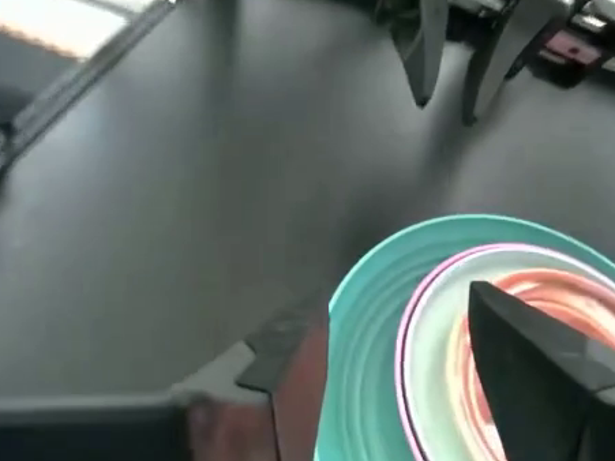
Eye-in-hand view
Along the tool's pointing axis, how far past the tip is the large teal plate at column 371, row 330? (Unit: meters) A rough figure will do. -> 0.12 m
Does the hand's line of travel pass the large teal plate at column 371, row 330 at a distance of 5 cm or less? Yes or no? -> no
